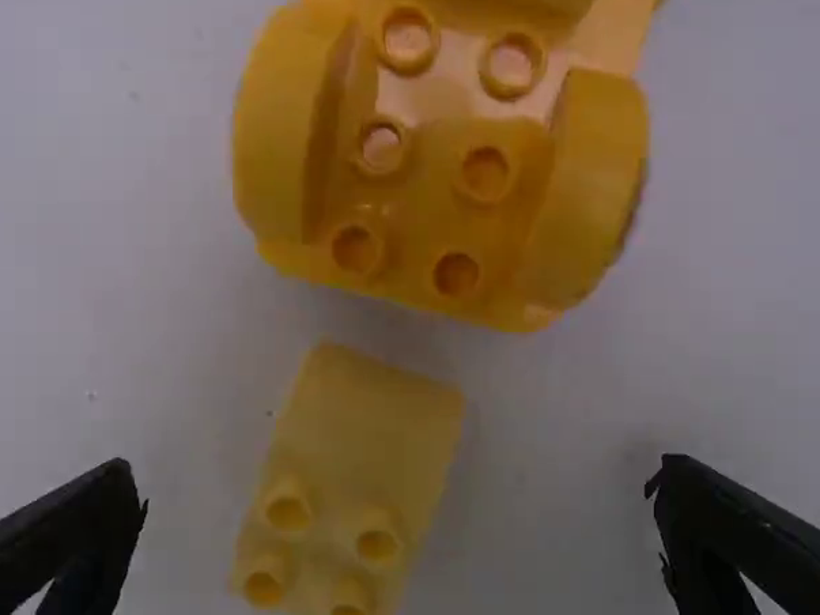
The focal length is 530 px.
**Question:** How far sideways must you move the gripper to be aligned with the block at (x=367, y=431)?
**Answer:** 0.006 m left

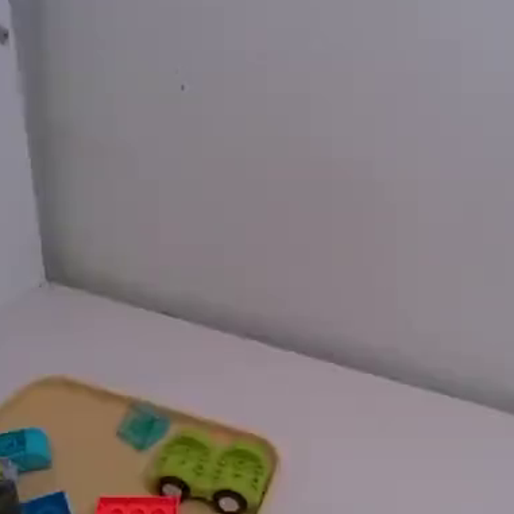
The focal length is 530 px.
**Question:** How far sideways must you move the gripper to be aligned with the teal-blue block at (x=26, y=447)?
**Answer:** 0.215 m left

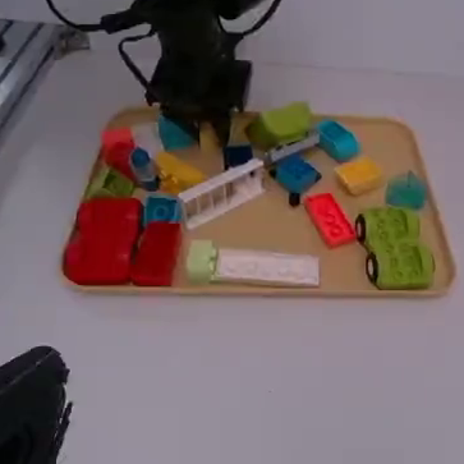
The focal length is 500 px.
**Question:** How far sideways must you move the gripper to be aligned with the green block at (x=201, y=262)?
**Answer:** 0.093 m left

